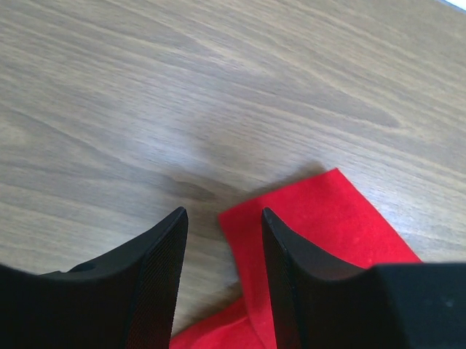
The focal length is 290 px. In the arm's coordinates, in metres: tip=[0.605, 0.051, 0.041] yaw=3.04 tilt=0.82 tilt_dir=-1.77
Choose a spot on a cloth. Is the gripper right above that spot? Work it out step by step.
Cloth: at (322, 207)
Spot straight below the gripper: (221, 209)
Offset right in the picture ≈ 0.057 m
Offset up in the picture ≈ 0.001 m
Picture right, in the arm's axes = (cos(yaw), sin(yaw)) = (cos(3.04), sin(3.04)) = (-0.995, 0.101)
Picture up, in the arm's axes = (-sin(yaw), cos(yaw)) = (-0.101, -0.995)
Move = offset right × picture right + offset up × picture up = 0.057 × (-0.995, 0.101) + 0.001 × (-0.101, -0.995) = (-0.057, 0.005) m
Goal = tip + move = (0.605, 0.051) + (-0.057, 0.005) = (0.548, 0.056) m
Length of the move = √((-0.057)² + 0.005²) = 0.057 m
Lined up (within 0.02 m)? 0.057 ≥ 0.02, so no
